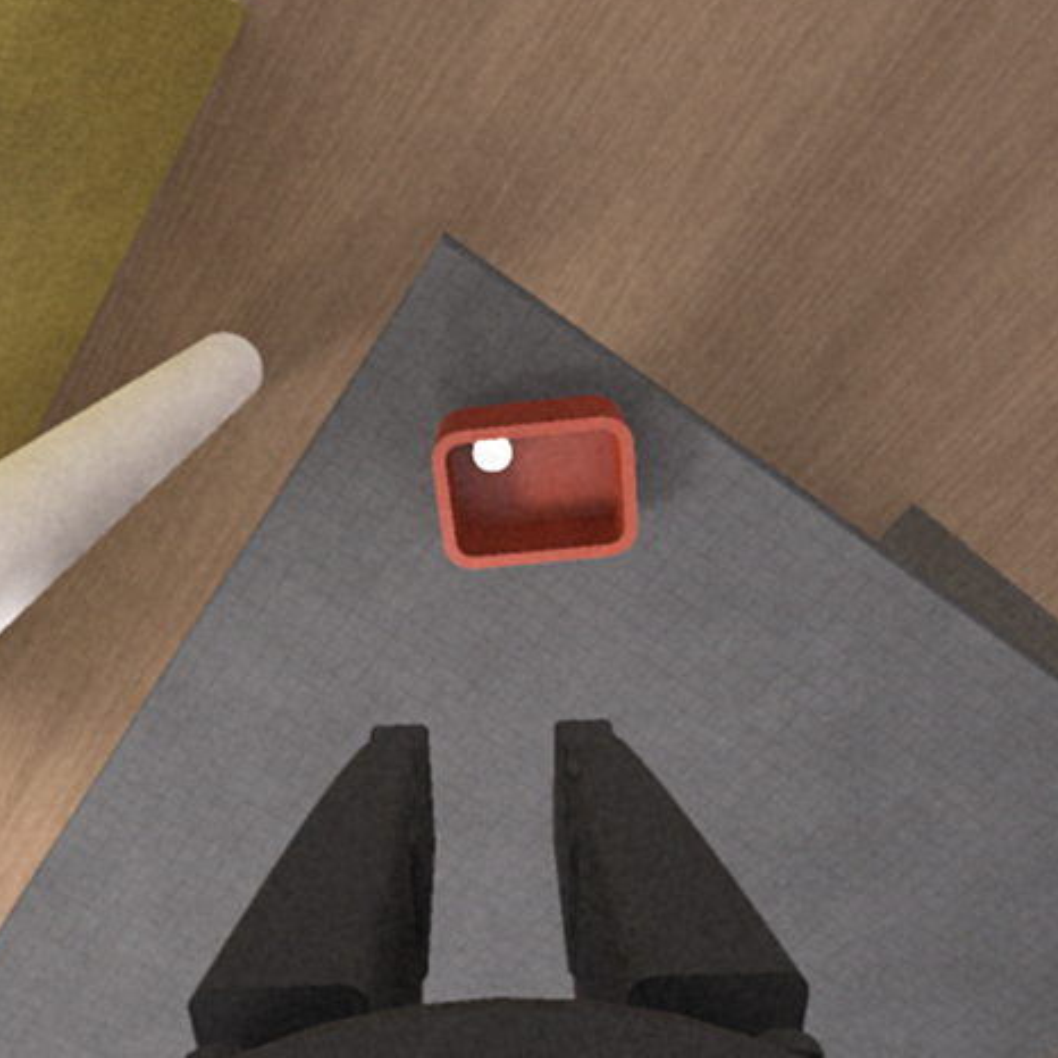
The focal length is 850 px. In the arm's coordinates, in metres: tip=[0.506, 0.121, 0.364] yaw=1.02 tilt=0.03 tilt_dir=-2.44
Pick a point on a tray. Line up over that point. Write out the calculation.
Tray: at (539, 482)
Going straight down, the gripper lands at: (497, 328)
Offset right in the image ≈ 0.019 m
Offset up in the image ≈ -0.076 m
Image right, in the arm's axes = (cos(yaw), sin(yaw)) = (cos(1.02), sin(1.02)) = (0.523, 0.852)
Image up, in the arm's axes = (-sin(yaw), cos(yaw)) = (-0.852, 0.523)
Move = offset right × image right + offset up × image up = 0.019 × (0.523, 0.852) + (-0.076) × (-0.852, 0.523) = (0.075, -0.024) m
Target = tip + move = (0.506, 0.121) + (0.075, -0.024) = (0.581, 0.097) m
Distance to move = √(0.075² + (-0.024)²) = 0.079 m
Lined up already (within 0.02 m)? 0.079 ≥ 0.02, so no
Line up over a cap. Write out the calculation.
Cap: at (493, 452)
Going straight down, the gripper lands at: (497, 328)
Offset right in the image ≈ -0.004 m
Offset up in the image ≈ -0.053 m
Image right, in the arm's axes = (cos(yaw), sin(yaw)) = (cos(1.02), sin(1.02)) = (0.523, 0.852)
Image up, in the arm's axes = (-sin(yaw), cos(yaw)) = (-0.852, 0.523)
Move = offset right × image right + offset up × image up = -0.004 × (0.523, 0.852) + (-0.053) × (-0.852, 0.523) = (0.043, -0.031) m
Target = tip + move = (0.506, 0.121) + (0.043, -0.031) = (0.549, 0.090) m
Distance to move = √(0.043² + (-0.031)²) = 0.053 m
Lined up already (within 0.02 m)? 0.053 ≥ 0.02, so no
